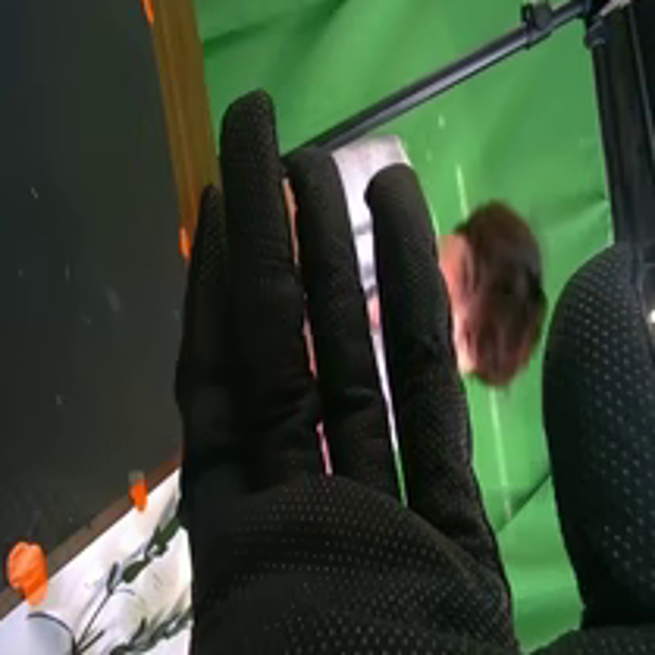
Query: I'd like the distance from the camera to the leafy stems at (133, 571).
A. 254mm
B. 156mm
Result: A
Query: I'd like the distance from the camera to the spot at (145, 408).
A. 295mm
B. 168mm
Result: A
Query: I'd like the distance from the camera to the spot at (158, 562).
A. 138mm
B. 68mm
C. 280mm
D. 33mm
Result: C
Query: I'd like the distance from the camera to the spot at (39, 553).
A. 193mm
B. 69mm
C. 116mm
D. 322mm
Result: A
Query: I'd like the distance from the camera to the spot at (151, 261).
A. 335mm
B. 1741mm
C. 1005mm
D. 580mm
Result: A
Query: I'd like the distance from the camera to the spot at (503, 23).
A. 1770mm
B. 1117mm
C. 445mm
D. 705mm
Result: B
